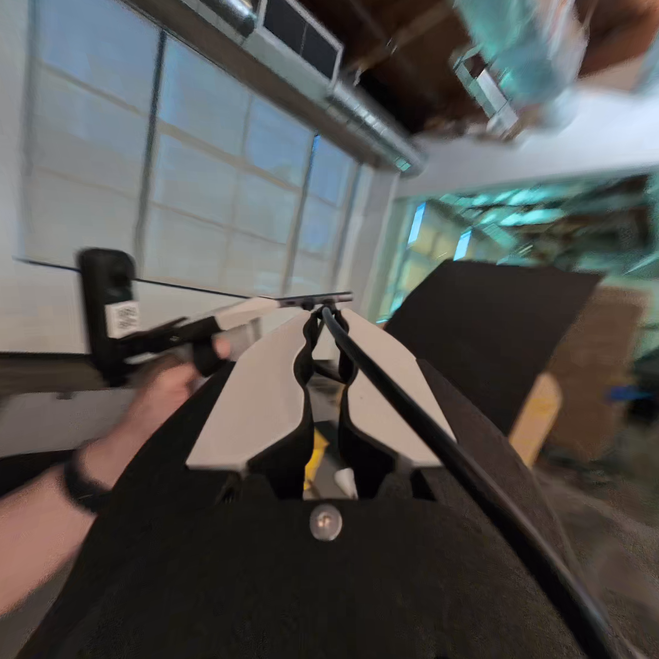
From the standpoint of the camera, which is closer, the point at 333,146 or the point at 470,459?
the point at 470,459

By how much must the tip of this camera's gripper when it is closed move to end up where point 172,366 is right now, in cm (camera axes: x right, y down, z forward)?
(-14.2, 4.0, 10.8)

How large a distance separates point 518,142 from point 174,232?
3231 millimetres

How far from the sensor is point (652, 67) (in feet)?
5.522

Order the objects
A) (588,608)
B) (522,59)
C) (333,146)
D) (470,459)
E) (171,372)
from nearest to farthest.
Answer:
(588,608) → (470,459) → (171,372) → (522,59) → (333,146)

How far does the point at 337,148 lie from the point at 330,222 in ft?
2.815

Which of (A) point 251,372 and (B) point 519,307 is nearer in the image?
(A) point 251,372

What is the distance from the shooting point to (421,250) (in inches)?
190.67

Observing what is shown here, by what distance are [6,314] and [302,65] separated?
9.479ft

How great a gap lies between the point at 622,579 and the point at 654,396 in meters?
3.473

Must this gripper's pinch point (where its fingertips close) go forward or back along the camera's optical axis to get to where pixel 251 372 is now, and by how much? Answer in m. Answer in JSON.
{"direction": "back", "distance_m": 0.055}

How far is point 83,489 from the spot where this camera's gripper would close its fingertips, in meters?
0.257

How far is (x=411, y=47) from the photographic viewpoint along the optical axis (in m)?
2.591

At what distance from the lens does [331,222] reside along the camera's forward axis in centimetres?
364.2

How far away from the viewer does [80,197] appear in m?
2.205

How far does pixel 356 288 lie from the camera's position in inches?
150.50

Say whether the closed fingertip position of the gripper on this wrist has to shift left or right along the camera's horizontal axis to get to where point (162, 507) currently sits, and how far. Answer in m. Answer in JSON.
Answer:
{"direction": "left", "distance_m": 0.032}

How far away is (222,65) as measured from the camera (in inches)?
96.62

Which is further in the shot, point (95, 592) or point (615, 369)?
point (615, 369)

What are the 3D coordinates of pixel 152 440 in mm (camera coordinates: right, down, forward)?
(-44, 28, 69)

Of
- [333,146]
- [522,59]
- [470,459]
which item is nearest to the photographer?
[470,459]

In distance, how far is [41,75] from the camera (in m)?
1.936

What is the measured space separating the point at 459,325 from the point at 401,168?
11.165 ft

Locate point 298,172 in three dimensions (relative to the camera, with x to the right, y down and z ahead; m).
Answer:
(-0.356, -1.816, 3.205)

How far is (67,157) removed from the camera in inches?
83.05

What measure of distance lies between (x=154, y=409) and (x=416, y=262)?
16.523 ft

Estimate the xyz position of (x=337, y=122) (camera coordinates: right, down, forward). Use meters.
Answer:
(0.090, -2.421, 3.237)
